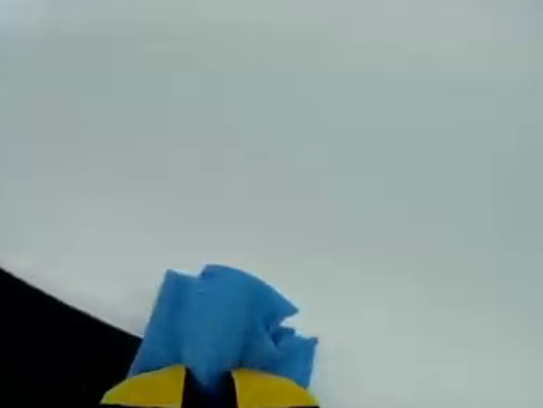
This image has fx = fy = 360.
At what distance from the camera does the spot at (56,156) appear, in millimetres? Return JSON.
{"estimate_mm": 215}
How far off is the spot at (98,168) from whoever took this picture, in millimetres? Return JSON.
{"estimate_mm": 211}
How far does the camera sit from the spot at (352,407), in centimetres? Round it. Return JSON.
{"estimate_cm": 16}
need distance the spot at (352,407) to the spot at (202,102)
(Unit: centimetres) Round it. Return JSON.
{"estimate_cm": 21}
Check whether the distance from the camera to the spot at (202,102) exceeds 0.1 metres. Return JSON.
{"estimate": true}
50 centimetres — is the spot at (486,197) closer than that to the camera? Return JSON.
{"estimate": true}
